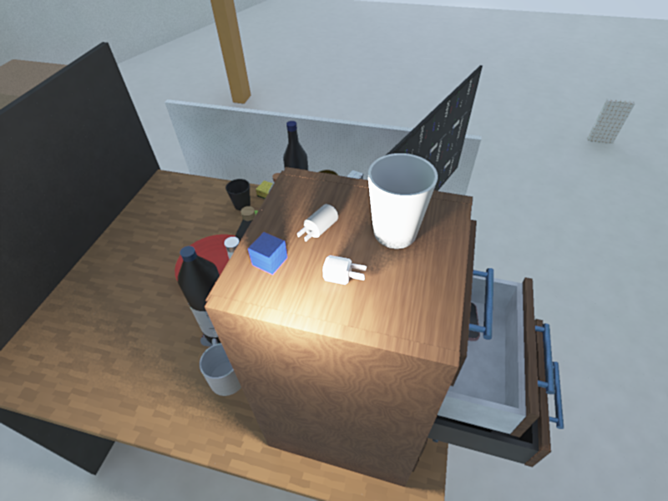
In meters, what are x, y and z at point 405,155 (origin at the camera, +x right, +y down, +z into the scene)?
(0.089, -0.118, 0.513)

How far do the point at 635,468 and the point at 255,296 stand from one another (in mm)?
1689

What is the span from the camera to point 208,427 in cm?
91.6

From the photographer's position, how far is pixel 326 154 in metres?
1.536

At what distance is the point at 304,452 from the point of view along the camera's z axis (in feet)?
2.762

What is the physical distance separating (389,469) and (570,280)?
5.491 feet

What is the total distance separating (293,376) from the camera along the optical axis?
0.569 m

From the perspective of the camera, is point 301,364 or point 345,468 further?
point 345,468

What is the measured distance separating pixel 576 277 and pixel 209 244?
1776mm

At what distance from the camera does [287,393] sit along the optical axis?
2.048 ft

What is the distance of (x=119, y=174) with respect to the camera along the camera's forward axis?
4.457ft

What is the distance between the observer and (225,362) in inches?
39.93

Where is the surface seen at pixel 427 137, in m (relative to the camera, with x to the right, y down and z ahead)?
(0.224, -0.272, 0.993)

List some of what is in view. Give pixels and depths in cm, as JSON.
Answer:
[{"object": "cup", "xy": [240, 198], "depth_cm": 133.5}, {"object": "plug", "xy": [319, 221], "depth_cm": 54.6}, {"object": "cube", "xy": [268, 253], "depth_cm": 50.1}, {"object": "mug", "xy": [219, 367], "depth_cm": 100.6}]

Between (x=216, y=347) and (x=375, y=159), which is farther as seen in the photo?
(x=375, y=159)

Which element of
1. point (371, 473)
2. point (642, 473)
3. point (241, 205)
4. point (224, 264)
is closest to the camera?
point (371, 473)

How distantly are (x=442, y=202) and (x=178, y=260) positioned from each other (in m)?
0.872

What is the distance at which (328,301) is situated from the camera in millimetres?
491
